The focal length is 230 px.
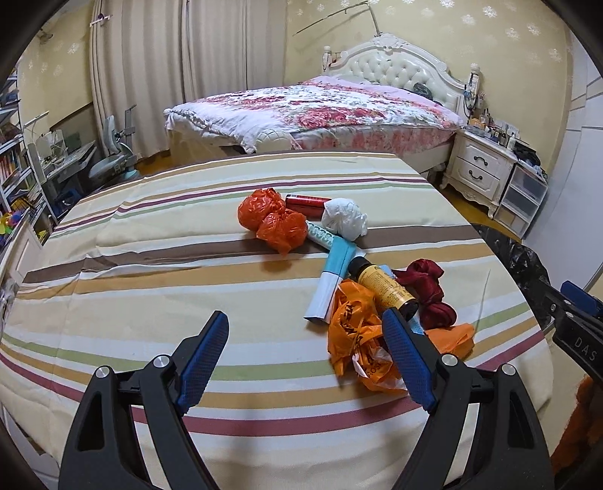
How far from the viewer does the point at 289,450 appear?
105 millimetres

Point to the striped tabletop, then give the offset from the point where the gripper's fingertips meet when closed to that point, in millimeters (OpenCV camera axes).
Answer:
[151, 234], offset (-198, -59, 120)

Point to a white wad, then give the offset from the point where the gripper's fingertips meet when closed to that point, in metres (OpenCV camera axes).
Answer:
(345, 219), offset (0.040, -0.068, 0.091)

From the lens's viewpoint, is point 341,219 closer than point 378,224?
Yes

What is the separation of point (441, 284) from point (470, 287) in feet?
0.127

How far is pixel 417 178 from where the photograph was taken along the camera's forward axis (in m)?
0.359

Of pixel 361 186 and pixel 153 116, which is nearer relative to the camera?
pixel 361 186

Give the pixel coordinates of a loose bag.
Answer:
(356,341)

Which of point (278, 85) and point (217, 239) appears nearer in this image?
point (217, 239)

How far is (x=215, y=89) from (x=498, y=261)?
3.032 meters

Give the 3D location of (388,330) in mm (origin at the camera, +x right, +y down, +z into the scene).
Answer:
(41, 38, 104)

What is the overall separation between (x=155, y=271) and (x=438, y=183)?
204.2 cm

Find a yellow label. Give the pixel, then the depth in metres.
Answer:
[384,288], 0.163 metres

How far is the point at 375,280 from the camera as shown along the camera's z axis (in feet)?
0.567

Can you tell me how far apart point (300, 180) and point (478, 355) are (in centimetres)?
31.9

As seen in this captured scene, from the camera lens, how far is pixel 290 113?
2.099 feet

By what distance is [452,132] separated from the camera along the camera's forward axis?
124.3cm

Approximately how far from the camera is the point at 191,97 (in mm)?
1975

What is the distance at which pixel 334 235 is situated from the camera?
236mm

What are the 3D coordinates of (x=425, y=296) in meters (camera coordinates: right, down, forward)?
(0.098, 0.035, 0.168)

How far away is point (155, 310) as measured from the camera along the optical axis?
17.5 centimetres
